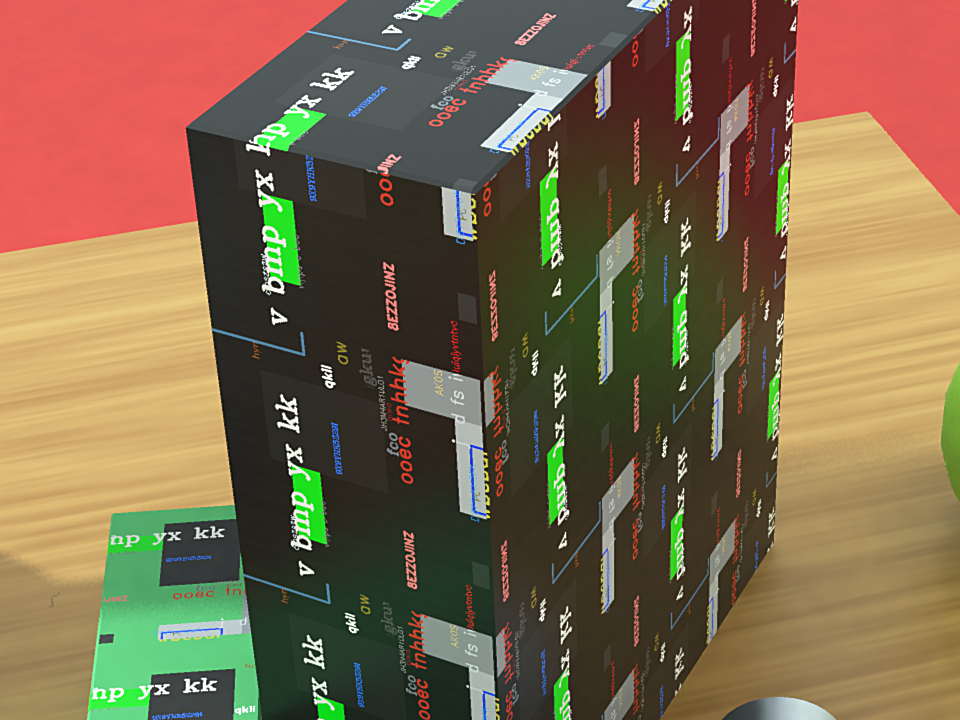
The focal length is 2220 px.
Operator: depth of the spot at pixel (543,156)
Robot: about 42.2 cm
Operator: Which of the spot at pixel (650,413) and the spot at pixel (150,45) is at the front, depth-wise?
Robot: the spot at pixel (650,413)
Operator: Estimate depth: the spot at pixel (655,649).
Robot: about 55.6 cm
